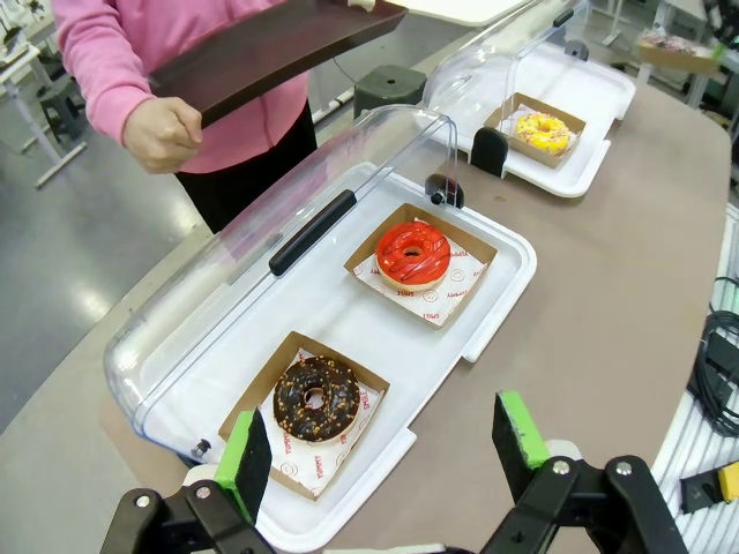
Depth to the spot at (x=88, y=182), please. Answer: 220.7 cm, roughly.
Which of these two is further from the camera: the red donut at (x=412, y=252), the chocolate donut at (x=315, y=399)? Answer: That would be the red donut.
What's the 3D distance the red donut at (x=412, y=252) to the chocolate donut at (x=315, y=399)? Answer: I get 21.3 cm.
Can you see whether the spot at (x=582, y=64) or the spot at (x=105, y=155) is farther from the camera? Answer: Probably the spot at (x=105, y=155).
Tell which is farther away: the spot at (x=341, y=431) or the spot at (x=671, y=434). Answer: The spot at (x=671, y=434) is further.
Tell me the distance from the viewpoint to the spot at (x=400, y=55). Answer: 253.8 cm, roughly.
